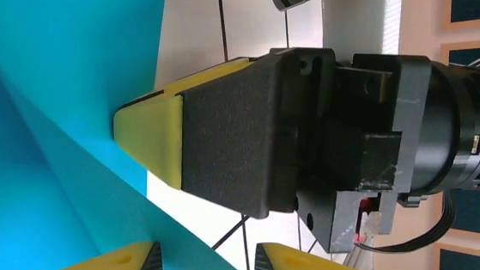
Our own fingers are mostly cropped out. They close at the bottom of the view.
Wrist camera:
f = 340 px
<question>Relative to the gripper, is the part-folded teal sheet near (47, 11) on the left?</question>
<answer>Yes</answer>
